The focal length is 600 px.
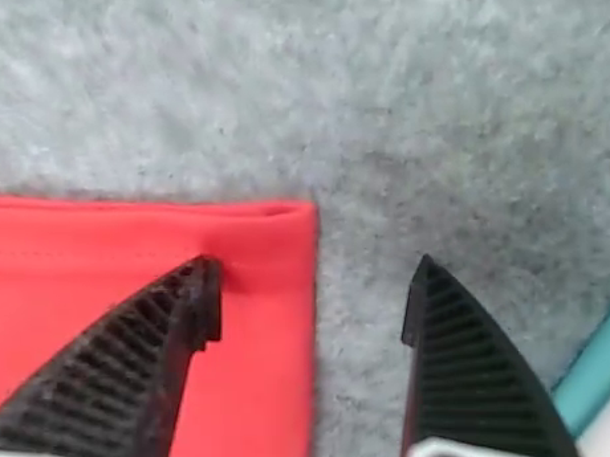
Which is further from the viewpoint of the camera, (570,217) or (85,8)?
(570,217)

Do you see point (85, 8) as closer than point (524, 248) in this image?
Yes

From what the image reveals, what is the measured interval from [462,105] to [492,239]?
30 mm

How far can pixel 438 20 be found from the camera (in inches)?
4.24

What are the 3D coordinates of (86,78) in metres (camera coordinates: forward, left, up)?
(0.109, 0.041, 0.028)

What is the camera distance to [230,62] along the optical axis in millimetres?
109

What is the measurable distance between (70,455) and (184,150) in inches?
2.33

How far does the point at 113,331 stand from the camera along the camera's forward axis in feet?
0.334

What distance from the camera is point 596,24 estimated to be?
10.9cm

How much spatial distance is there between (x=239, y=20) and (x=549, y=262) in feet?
0.265

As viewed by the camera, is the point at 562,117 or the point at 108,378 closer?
the point at 108,378

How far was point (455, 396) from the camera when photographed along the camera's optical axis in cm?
9.4

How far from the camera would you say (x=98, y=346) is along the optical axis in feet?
0.323

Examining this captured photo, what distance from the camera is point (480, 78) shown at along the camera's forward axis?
0.370 ft

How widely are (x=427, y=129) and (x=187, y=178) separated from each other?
0.157 feet

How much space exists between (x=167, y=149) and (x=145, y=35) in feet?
0.072

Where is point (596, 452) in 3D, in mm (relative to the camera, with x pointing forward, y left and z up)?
(123, -55, -43)

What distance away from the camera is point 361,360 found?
0.142 meters

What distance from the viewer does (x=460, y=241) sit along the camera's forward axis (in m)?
0.128

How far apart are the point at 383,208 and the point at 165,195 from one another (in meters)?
0.045

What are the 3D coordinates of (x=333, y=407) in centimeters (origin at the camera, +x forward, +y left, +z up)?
(14.8, -0.7, -4.3)
